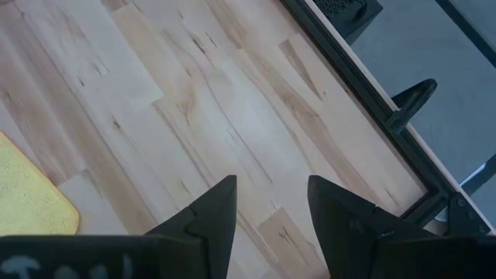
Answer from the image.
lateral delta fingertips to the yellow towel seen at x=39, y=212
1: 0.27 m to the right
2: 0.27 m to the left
2
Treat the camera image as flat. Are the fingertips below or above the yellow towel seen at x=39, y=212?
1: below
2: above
2
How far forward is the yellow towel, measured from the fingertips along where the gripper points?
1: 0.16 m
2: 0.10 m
1
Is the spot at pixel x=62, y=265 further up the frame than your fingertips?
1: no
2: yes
1
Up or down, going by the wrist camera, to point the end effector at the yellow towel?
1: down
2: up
1
